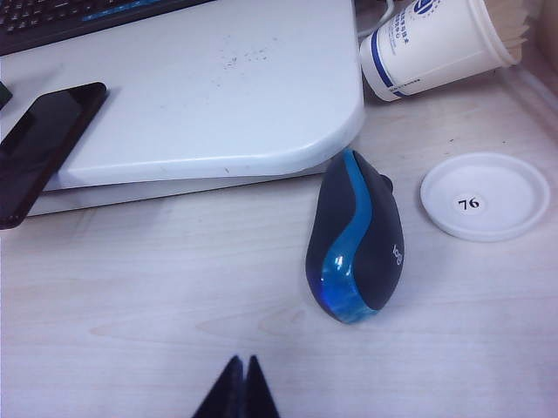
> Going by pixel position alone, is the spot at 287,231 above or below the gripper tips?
Above.
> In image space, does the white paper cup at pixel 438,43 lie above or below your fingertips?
Above.
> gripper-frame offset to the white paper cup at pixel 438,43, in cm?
Right by 10.5cm; up by 3.8cm; forward by 21.7cm.
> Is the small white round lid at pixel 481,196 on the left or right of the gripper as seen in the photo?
Right.
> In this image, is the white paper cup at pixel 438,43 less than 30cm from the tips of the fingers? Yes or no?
Yes.
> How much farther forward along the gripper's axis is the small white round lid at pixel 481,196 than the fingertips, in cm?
Around 14.8cm.
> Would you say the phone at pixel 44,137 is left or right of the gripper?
Left.
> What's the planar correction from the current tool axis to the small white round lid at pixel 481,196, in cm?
Right by 12.5cm; down by 3.7cm.
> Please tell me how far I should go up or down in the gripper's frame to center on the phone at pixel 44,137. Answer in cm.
Down by 3.4cm.
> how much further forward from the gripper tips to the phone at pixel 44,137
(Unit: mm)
Around 228mm.
